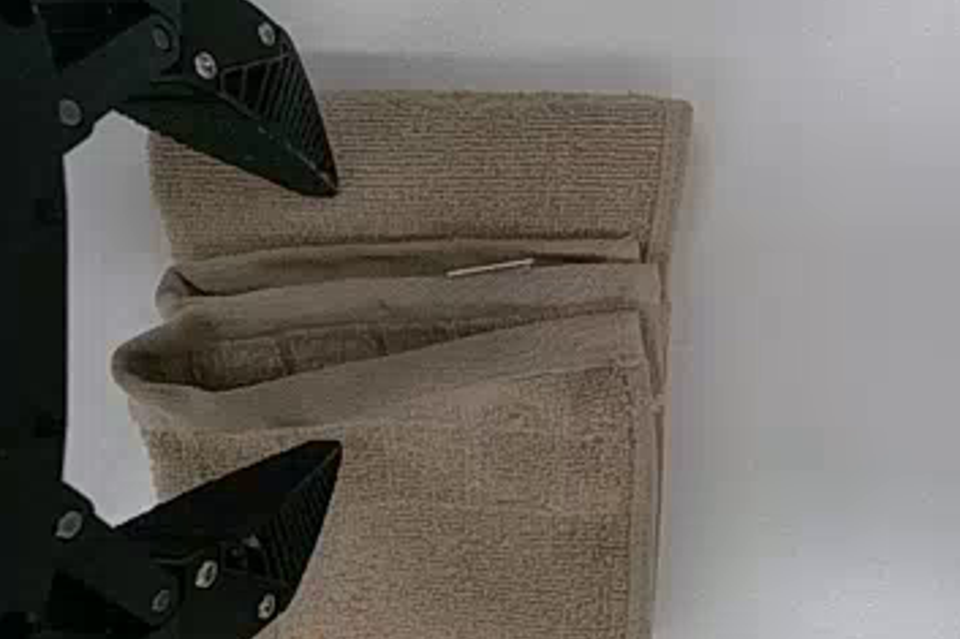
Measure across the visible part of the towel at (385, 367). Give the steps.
Physical size ≈ 17.3 cm
Endpoints: (115, 364), (667, 371)
Size in pixels = √((667 - 115)² + (371 - 364)²) = 552 px
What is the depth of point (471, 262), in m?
0.200
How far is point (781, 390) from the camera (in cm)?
22.0
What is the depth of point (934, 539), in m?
0.229
